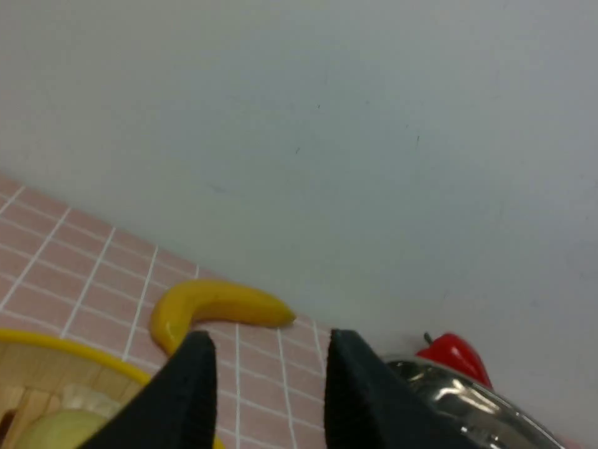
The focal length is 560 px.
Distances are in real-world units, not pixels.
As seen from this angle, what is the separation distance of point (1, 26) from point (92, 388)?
13.67 inches

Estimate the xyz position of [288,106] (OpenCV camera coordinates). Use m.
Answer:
(-0.010, -0.113, 0.540)

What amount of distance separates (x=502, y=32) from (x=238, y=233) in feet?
1.035

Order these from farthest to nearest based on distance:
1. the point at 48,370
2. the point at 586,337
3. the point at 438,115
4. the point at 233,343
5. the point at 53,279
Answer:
the point at 586,337 → the point at 438,115 → the point at 233,343 → the point at 53,279 → the point at 48,370

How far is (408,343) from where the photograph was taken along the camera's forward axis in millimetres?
677

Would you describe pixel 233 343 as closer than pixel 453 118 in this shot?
Yes

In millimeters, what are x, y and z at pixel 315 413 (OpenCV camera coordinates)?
(14, 161, 482)

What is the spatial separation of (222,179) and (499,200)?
292mm

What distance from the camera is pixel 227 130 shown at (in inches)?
21.40

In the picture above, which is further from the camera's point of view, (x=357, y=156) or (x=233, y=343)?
(x=357, y=156)

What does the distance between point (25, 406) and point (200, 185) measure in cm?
30.5

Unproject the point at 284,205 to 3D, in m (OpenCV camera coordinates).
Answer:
(-0.015, -0.020, 0.584)

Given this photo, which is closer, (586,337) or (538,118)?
(538,118)

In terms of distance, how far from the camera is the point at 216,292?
50.3cm

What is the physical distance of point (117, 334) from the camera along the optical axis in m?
0.426

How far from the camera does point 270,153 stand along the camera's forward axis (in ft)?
1.830

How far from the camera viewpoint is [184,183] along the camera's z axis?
22.18 inches

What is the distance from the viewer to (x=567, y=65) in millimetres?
548

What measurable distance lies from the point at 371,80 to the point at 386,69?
0.054ft

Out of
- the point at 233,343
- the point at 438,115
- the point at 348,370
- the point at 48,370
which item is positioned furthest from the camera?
the point at 438,115

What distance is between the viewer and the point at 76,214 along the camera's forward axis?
21.37 inches

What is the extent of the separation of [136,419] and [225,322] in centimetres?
45.5

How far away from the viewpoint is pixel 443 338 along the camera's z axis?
23.78 inches
